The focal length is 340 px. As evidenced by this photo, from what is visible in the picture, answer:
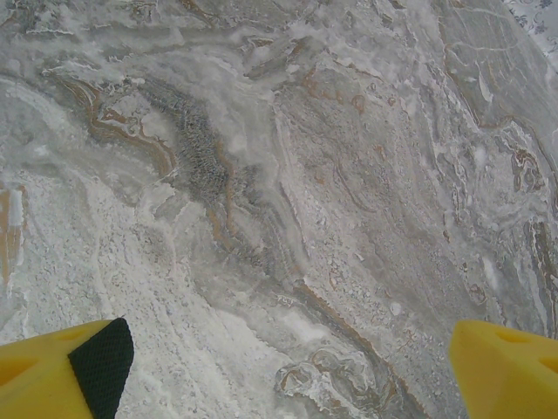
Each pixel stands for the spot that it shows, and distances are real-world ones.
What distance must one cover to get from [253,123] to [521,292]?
12.03 inches

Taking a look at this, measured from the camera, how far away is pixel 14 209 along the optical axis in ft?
0.604

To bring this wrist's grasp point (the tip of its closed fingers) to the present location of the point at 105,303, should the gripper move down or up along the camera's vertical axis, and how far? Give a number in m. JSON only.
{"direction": "down", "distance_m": 0.019}

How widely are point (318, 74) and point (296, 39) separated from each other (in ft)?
0.101

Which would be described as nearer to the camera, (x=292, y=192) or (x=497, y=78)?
(x=292, y=192)

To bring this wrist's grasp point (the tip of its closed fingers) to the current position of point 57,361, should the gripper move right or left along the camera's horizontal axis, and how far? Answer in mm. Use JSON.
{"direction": "left", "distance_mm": 46}

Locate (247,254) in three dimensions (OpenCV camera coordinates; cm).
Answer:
(-2.4, 3.0, 23.1)

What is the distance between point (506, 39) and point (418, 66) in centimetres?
13.6

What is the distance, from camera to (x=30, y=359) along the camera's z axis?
70 millimetres

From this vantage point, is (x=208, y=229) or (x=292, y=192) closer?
(x=208, y=229)

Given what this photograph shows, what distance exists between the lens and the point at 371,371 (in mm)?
260

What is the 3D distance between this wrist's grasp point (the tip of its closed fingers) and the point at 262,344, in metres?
0.148

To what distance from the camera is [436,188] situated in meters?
0.301

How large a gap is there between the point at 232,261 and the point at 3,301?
0.410ft

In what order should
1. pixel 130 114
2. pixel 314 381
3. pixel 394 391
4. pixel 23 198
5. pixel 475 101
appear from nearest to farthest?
1. pixel 23 198
2. pixel 130 114
3. pixel 314 381
4. pixel 394 391
5. pixel 475 101

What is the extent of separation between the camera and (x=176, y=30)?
0.226 m

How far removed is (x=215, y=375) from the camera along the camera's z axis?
216 mm

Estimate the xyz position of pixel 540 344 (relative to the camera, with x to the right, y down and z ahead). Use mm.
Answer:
(55, 29, 73)

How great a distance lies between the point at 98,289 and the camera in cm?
19.6

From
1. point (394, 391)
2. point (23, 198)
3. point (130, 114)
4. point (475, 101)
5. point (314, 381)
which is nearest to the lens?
point (23, 198)

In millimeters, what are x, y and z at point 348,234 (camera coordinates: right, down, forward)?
(50, 19, 263)

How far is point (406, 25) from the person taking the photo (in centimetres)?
30.5

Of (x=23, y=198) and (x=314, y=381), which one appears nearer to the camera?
(x=23, y=198)

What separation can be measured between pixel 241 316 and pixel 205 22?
0.202 m

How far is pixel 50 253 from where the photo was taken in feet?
0.619

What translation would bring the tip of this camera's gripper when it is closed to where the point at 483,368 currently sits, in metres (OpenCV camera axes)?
(0.044, 0.001, -0.016)

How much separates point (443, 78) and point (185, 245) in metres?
0.276
